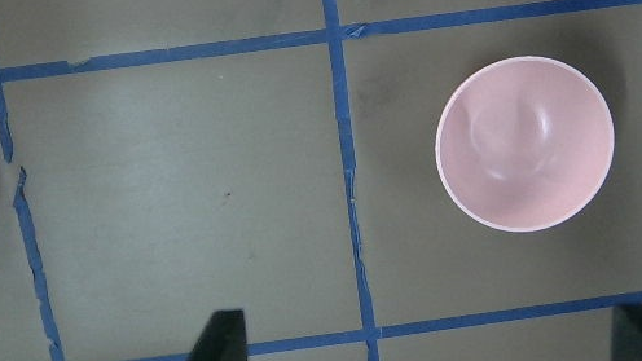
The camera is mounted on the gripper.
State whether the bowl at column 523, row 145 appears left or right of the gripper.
right
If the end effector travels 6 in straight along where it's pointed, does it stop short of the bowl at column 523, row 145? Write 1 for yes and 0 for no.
1
